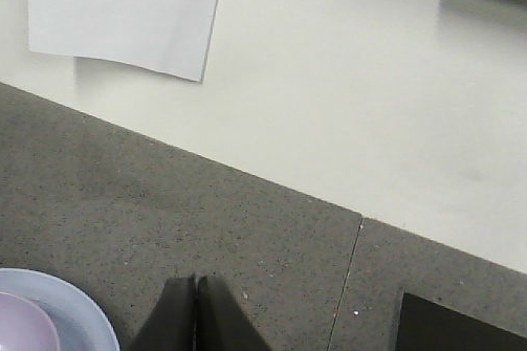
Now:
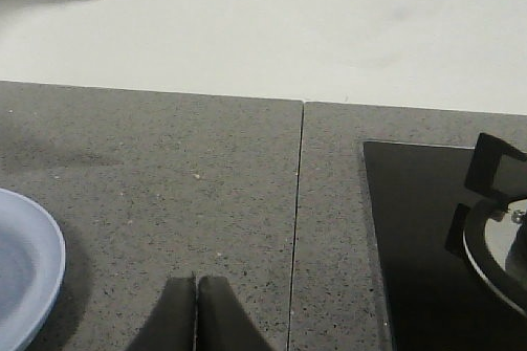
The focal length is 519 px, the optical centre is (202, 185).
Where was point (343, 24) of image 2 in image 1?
[417, 168]
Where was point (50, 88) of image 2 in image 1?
[137, 140]
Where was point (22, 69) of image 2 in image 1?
[115, 115]
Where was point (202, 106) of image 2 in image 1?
[267, 199]
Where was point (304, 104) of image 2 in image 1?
[362, 220]
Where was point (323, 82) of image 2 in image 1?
[385, 207]
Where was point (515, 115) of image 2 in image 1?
out of view
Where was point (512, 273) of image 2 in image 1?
out of view
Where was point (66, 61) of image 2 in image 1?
[155, 120]
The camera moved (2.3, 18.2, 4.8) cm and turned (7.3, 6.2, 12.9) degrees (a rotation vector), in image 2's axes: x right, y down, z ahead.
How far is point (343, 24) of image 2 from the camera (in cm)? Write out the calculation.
Same point in image 1: (417, 168)
Lens distortion: small
Without the rotation = (417, 168) rotated by (-7.3, -6.2, -12.9) degrees = (352, 193)
Parallax in y = 193 - 24 = 169 px
Pixels from centre = 193 - 185 = 8 px
Depth = (focal length · move down - pixels from centre · move ahead) / parallax = (519 · 18.2 - 8 · 4.8) / 169 = (9445.8 - 38.4) / 169 = 9407.4 / 169 = 55.7 cm
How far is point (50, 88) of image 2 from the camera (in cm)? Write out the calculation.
Same point in image 1: (137, 140)
Lens distortion: small
Without the rotation = (137, 140) rotated by (-7.3, -6.2, -12.9) degrees = (78, 228)
Parallax in y = 228 - 88 = 140 px
Pixels from centre = 228 - 185 = 43 px
Depth = (focal length · move down - pixels from centre · move ahead) / parallax = (519 · 18.2 - 43 · 4.8) / 140 = (9445.8 - 206.4) / 140 = 9239.4 / 140 = 66.0 cm
